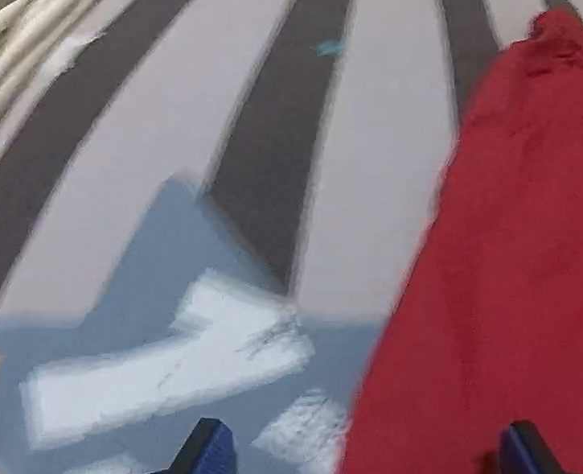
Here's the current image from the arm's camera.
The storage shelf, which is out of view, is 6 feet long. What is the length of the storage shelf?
The storage shelf is 6 feet long.

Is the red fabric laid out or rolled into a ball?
Laid out

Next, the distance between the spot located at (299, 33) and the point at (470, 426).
~0.236 m.

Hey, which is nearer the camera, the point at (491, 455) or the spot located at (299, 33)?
The point at (491, 455).

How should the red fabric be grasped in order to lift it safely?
Pinch it gently by an edge

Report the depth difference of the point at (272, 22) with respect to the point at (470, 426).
~0.149 m.

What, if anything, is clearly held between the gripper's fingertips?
Nothing is clearly held

